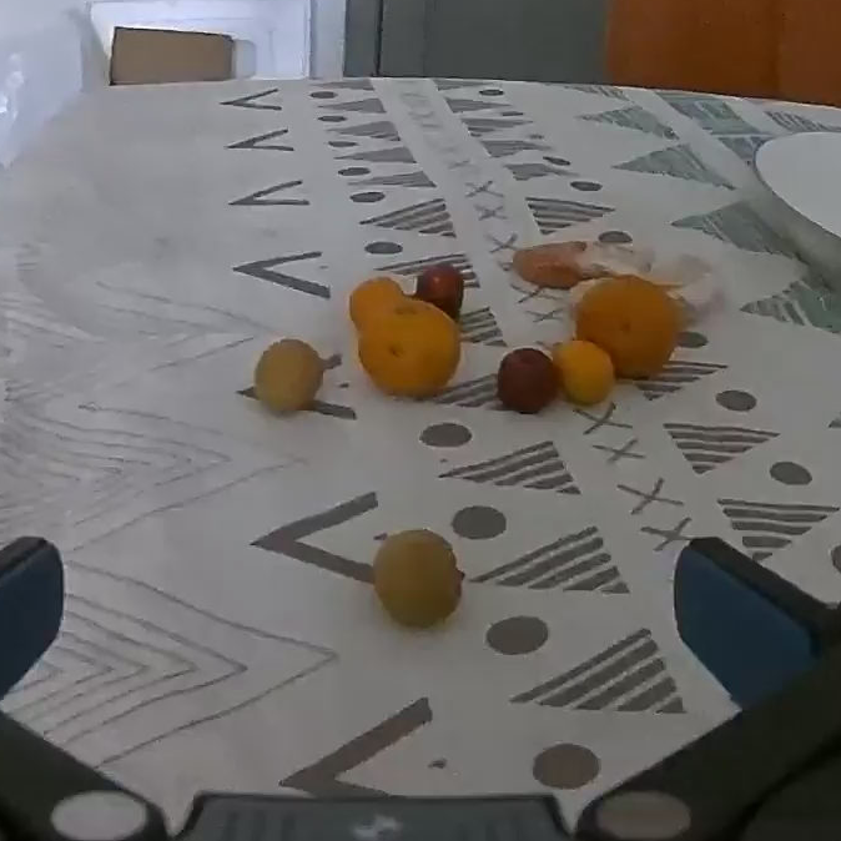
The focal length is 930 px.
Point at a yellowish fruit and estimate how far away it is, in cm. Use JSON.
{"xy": [290, 373], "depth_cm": 35.1}
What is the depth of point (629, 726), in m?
0.238
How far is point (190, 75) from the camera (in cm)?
183.2
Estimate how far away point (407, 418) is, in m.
0.355
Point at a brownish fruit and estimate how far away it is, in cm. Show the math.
Location: (414, 575)
Opposite edges: (416, 529), (416, 628)
Apparent size = 628 - 529 = 99 px
True size ≈ 3.0 cm
Distance from the camera = focal length * true size / apparent size = 930 * 3.0 / 99 = 28.2 cm
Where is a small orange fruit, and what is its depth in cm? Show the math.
Location: (629, 317)
Opposite edges: (591, 284), (668, 357)
Apparent size = sqrt((668 - 591)^2 + (357 - 284)^2) = 106 px
True size ≈ 4.4 cm
Distance from the camera = focal length * true size / apparent size = 930 * 4.4 / 106 = 38.6 cm
